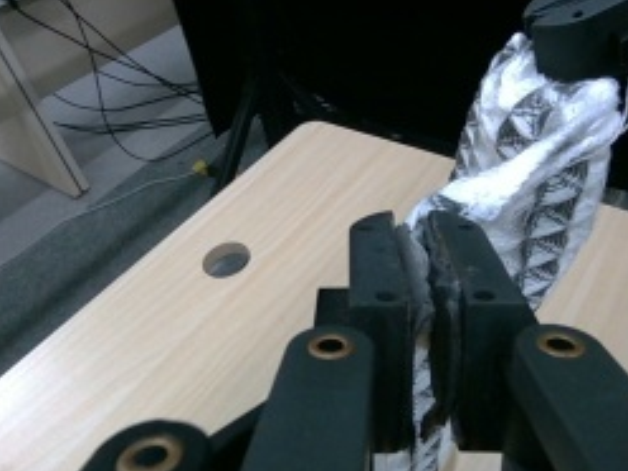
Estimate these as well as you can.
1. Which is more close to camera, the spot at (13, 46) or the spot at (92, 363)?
the spot at (92, 363)
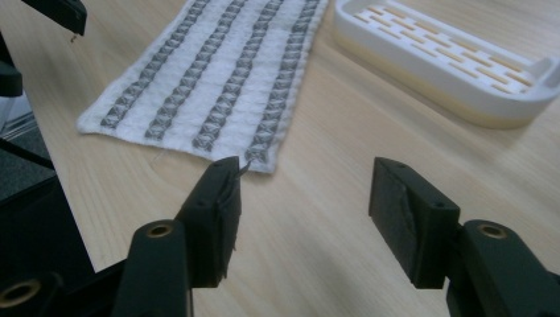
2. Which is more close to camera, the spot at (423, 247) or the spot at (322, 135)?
the spot at (423, 247)
